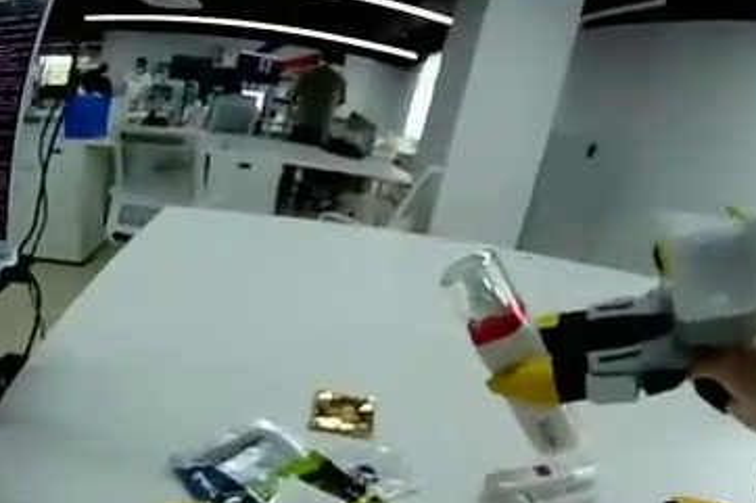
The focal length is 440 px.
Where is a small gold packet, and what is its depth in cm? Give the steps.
Pixel: (337, 412)
Edges: (311, 408), (375, 419)
Apparent span = sqrt((375 - 311)**2 + (419 - 408)**2) = 65 px
True span ~ 6.7 cm
Depth = focal length * true span / apparent span = 440 * 6.7 / 65 = 45.4 cm
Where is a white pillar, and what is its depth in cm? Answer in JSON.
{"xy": [518, 3], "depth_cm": 249.8}
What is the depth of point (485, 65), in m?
2.650
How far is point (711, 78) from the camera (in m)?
2.379
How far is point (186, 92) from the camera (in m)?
4.375
